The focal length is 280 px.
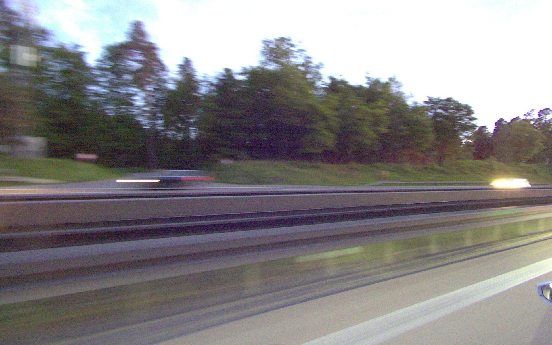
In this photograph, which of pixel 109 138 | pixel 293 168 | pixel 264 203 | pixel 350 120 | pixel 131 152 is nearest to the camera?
pixel 264 203

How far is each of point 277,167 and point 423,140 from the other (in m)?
30.8

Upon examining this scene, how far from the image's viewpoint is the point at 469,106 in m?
57.0

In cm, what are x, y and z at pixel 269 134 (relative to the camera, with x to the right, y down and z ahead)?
(-116, -551, 3999)

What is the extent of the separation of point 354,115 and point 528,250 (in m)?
40.5

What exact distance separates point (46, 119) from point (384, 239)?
60.1 m

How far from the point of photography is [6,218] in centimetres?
225

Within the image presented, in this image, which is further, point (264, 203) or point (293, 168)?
point (293, 168)

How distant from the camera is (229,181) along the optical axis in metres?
32.7

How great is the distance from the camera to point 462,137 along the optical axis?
210 ft

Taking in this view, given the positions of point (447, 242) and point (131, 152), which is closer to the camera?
point (447, 242)

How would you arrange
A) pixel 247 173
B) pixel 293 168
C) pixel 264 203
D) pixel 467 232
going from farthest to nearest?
pixel 293 168 → pixel 247 173 → pixel 467 232 → pixel 264 203

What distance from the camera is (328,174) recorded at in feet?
128

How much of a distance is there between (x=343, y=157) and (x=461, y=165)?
88.1ft

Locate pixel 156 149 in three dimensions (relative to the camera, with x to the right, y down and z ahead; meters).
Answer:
(-29.91, -6.02, 69.46)

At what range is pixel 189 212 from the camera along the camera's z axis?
3.00m

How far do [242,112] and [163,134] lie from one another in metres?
46.1

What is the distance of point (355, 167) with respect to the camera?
46567mm

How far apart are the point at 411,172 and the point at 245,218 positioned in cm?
5111

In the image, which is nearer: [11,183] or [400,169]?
[11,183]

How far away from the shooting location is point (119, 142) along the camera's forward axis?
5694 cm

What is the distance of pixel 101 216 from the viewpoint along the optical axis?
8.53 feet

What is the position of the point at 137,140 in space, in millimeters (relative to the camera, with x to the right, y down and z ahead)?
(-29464, -6836, 59348)
